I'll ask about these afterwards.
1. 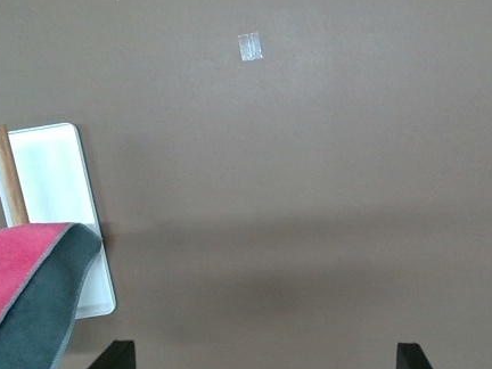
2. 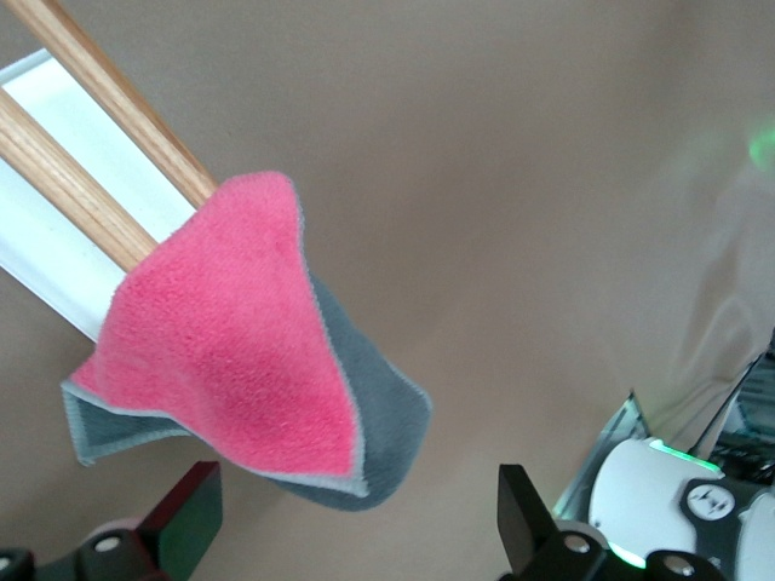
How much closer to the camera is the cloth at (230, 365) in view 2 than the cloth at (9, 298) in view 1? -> 25.4 centimetres
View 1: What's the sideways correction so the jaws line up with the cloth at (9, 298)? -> 26.6 centimetres to the left
